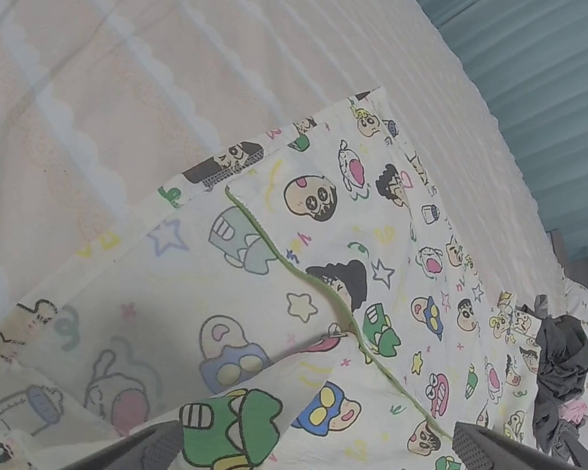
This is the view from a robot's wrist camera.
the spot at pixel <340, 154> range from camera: 27 cm
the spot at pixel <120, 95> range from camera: 17 cm
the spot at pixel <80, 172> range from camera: 14 cm
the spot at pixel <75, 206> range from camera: 13 cm
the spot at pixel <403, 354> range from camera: 22 cm
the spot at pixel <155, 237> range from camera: 15 cm
